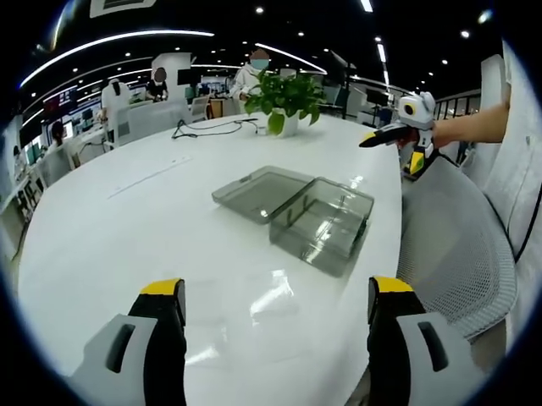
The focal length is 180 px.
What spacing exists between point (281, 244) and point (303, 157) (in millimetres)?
370

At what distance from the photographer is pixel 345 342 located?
0.434ft

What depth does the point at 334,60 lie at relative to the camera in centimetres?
158.4

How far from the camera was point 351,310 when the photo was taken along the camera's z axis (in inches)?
6.49

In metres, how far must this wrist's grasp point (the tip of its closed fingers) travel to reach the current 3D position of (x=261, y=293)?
0.085

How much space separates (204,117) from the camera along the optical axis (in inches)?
106.46

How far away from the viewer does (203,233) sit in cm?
25.2

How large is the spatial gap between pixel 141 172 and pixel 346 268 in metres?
0.559

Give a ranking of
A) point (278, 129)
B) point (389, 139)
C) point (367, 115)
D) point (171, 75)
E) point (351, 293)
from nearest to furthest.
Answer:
point (351, 293), point (389, 139), point (278, 129), point (171, 75), point (367, 115)

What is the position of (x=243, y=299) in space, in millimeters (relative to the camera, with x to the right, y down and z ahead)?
(-35, 108, 176)

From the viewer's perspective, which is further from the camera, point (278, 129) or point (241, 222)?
point (278, 129)

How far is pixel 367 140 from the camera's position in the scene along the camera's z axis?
349 millimetres

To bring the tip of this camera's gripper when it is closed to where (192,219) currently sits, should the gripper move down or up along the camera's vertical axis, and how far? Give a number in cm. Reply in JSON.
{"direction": "up", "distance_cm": 2.9}

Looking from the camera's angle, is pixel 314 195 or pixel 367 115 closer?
pixel 314 195

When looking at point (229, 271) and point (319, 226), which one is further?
point (319, 226)

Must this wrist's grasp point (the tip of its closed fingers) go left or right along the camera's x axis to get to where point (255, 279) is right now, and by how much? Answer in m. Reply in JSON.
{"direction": "left", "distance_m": 0.027}

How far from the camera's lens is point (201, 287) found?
18.1cm

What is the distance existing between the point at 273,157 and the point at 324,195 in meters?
0.245

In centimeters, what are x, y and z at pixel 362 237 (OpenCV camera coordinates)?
(14.6, 5.9, 26.7)

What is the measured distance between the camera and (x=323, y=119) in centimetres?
141.0

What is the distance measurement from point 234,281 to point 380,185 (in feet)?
1.434

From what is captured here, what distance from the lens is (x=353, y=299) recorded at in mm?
178

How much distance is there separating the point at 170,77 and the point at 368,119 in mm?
6052

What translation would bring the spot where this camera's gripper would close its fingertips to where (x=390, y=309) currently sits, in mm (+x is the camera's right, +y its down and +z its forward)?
(54, -5, -53)

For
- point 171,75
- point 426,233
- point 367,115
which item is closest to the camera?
point 426,233

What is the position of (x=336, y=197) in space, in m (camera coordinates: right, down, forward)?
(0.116, -0.008, 0.321)

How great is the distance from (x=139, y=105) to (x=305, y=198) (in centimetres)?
164.0
